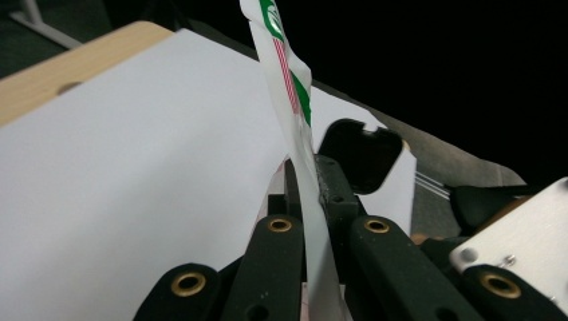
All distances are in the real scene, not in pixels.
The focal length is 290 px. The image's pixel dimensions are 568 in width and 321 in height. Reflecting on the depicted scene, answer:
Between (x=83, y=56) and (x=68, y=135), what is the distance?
0.201m

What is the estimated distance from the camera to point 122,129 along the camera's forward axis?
0.382 meters

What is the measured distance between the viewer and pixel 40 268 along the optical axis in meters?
0.261

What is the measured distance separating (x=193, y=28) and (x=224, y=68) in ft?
4.221

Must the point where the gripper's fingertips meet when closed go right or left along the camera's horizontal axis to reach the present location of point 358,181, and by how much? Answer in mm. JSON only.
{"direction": "right", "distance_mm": 62}

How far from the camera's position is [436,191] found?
136.0cm

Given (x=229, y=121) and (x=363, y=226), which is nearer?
(x=363, y=226)

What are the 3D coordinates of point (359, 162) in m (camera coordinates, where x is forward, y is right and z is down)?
(0.270, 0.070, 0.002)

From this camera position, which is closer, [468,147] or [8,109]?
[8,109]

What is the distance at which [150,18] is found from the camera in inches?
57.96

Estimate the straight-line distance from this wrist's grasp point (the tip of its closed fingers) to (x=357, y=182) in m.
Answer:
0.181

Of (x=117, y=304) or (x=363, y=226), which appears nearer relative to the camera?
(x=363, y=226)

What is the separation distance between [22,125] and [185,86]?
0.211 metres

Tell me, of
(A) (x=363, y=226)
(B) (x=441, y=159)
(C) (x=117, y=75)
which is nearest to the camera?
(A) (x=363, y=226)

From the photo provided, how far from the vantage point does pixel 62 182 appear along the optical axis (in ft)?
1.036

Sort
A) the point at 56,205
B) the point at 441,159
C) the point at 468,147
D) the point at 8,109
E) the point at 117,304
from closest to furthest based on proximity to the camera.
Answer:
the point at 117,304 < the point at 56,205 < the point at 8,109 < the point at 468,147 < the point at 441,159

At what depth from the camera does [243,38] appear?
58.81 inches

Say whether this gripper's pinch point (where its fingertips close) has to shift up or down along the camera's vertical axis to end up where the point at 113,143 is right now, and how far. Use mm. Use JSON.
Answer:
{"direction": "up", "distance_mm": 29}

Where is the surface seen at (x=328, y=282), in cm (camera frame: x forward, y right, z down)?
(7.4, 1.1, 3.1)

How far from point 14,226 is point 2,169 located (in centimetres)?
7.6

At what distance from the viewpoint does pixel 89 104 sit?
393mm

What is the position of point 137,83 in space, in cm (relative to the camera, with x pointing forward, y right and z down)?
(44.3, -22.5, -11.8)

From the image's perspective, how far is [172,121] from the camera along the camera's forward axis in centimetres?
41.3

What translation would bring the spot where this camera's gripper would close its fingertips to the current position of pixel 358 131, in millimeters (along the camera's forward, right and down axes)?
(139, 55, -33)

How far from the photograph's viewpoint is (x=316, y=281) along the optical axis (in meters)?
0.073

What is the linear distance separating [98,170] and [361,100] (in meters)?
1.266

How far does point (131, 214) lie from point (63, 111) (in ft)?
0.604
